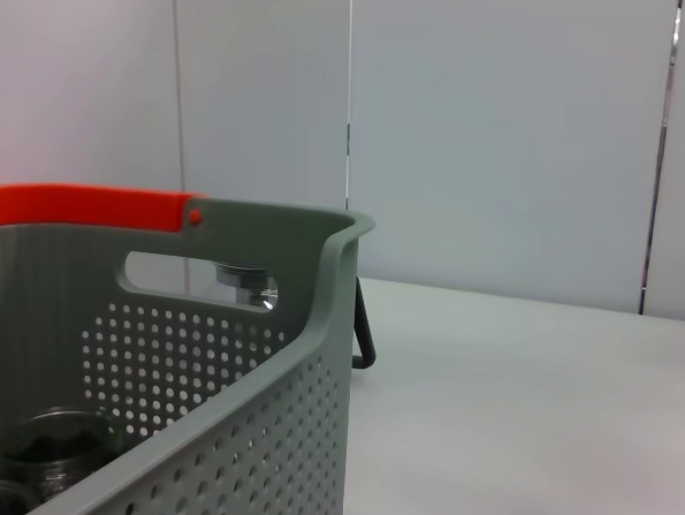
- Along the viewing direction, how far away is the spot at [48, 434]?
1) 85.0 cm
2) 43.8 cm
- 2
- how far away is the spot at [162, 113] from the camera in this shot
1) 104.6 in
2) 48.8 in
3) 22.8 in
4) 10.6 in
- 3
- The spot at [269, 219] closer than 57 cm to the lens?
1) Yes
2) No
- 1
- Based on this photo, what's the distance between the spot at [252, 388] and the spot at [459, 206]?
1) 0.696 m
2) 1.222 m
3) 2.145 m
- 1
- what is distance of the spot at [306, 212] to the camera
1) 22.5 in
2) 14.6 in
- 2
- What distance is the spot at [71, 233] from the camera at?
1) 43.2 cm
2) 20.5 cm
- 1
